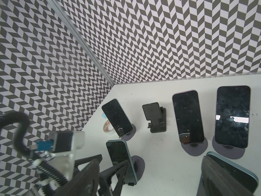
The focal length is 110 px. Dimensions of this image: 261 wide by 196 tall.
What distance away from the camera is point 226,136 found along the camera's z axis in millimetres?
246

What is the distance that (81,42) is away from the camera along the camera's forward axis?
0.77m

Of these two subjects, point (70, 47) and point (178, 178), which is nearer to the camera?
point (178, 178)

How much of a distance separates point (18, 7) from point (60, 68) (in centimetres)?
26.1

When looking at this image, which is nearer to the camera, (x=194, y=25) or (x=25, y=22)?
(x=194, y=25)

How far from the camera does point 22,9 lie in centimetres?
59.1

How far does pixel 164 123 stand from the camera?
424 millimetres

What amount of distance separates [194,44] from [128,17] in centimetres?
31.6

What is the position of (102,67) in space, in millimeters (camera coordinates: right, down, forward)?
(-198, -211, 867)

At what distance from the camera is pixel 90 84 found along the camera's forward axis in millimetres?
826

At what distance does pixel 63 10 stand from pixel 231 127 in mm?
922

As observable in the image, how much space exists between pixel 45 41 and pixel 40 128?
42.5 centimetres

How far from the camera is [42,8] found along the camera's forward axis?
64.2cm

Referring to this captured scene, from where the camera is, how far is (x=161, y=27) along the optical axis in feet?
1.54

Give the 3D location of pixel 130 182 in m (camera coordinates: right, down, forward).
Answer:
(0.001, 0.248, 0.331)

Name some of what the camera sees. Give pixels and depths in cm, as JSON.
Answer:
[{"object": "phone stand", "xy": [138, 163], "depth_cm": 39.8}]

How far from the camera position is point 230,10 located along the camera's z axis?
1.072 ft
